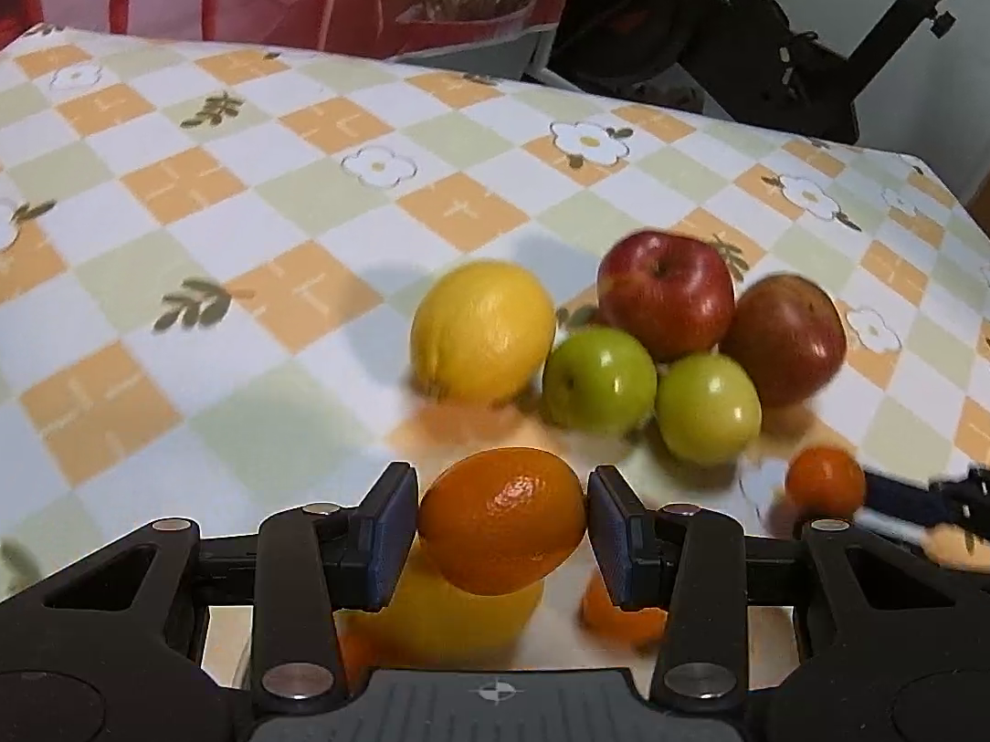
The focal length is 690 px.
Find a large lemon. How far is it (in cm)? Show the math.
Position in the image: (484, 329)
Edge pixels: (473, 403), (492, 260)
Size in pixels = √((492 − 473)² + (403 − 260)²) = 144 px
Real size ≈ 5.6 cm
Distance from the camera = focal length × real size / size in pixels = 690 × 5.6 / 144 = 26.8 cm
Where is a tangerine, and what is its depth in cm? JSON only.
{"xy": [500, 519], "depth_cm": 14.2}
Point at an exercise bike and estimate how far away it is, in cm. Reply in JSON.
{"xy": [641, 12], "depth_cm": 130.8}
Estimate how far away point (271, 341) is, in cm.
28.7
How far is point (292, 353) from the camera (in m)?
0.285
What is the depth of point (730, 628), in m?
0.070
